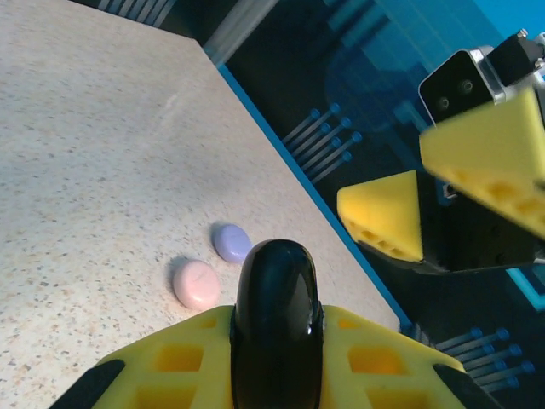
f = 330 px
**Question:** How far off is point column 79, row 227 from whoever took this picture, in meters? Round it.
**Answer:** 0.28

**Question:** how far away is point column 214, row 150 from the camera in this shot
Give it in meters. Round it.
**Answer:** 0.50

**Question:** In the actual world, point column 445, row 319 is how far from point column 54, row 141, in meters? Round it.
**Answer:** 0.71

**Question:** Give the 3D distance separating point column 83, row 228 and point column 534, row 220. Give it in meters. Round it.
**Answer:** 0.31

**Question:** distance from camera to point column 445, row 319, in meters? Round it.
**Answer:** 0.66

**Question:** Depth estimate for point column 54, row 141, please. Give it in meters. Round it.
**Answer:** 0.31

